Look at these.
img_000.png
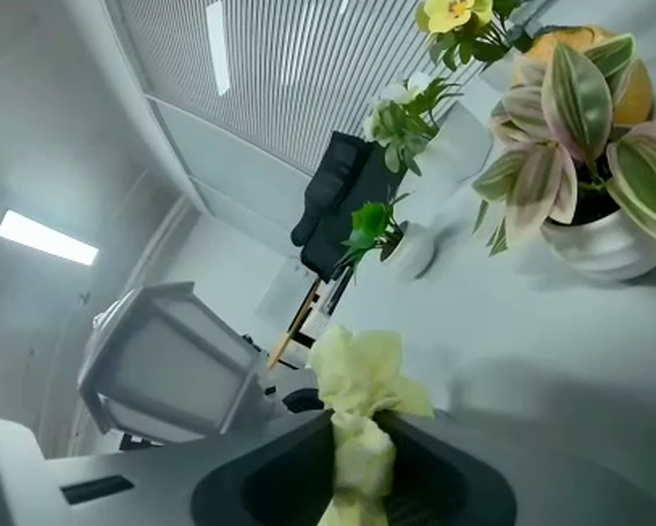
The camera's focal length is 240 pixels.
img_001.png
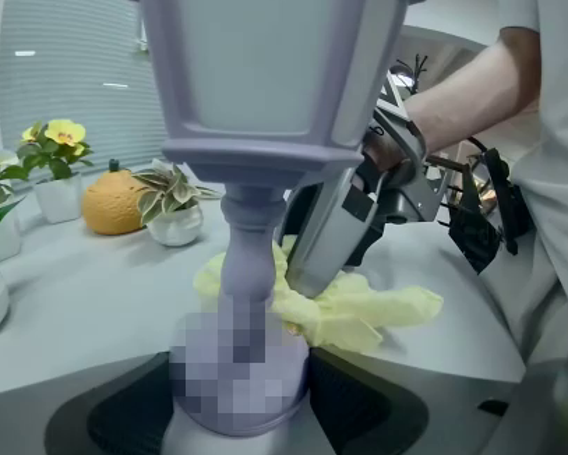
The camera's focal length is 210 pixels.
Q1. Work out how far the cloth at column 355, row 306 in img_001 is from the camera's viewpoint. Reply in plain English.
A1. Approximately 118 mm.

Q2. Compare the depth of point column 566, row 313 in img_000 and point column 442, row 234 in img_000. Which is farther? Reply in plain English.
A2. That's point column 442, row 234 in img_000.

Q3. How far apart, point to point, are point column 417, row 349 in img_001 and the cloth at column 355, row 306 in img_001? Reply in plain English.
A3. approx 71 mm

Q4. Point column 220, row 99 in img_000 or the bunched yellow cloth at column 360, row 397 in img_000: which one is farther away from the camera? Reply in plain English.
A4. point column 220, row 99 in img_000

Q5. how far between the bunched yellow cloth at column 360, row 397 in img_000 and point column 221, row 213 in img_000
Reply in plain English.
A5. It comes to 3498 mm.

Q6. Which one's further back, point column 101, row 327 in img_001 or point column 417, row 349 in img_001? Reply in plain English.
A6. Point column 417, row 349 in img_001 lies farther out.

